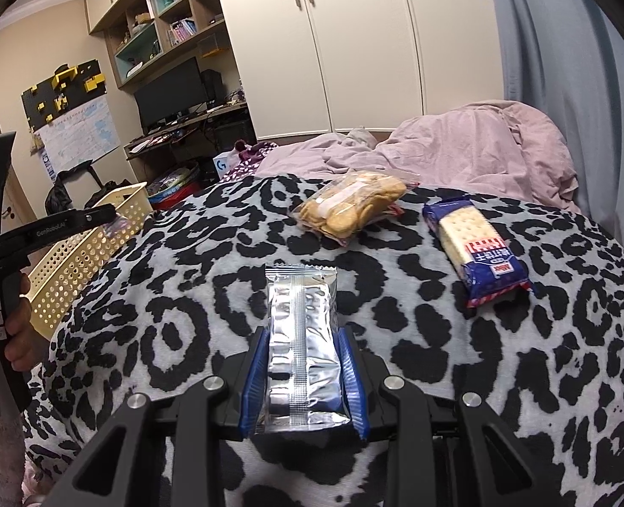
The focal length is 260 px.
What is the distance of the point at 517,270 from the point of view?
13.7 cm

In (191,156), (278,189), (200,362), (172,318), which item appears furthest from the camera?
(191,156)

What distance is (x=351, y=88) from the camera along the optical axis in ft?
3.390

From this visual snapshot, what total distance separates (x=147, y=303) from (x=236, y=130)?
4.680 feet

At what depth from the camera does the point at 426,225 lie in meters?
0.225

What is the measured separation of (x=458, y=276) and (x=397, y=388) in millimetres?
132

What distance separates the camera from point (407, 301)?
16.5cm

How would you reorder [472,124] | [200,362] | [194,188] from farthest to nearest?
[194,188], [472,124], [200,362]

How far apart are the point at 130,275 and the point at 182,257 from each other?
0.240 ft

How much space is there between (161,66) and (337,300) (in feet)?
8.384

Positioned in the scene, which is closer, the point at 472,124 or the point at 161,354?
the point at 161,354

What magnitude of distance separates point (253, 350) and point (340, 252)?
135 mm

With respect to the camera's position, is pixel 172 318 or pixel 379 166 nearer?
pixel 172 318

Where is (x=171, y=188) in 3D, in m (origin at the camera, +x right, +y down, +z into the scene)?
(-0.973, -0.466, 1.608)

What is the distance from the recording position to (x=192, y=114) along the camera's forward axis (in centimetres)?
162.4

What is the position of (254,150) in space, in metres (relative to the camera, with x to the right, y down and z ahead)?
(-0.316, -0.575, 1.349)

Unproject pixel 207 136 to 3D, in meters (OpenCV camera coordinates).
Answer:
(-0.734, -0.842, 1.623)

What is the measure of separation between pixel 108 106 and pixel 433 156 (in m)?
2.551

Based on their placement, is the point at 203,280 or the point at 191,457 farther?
the point at 203,280

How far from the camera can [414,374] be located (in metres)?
0.123

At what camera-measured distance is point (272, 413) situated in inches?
3.41

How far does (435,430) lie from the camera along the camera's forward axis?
0.059 m

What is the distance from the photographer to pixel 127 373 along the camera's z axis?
14.5cm
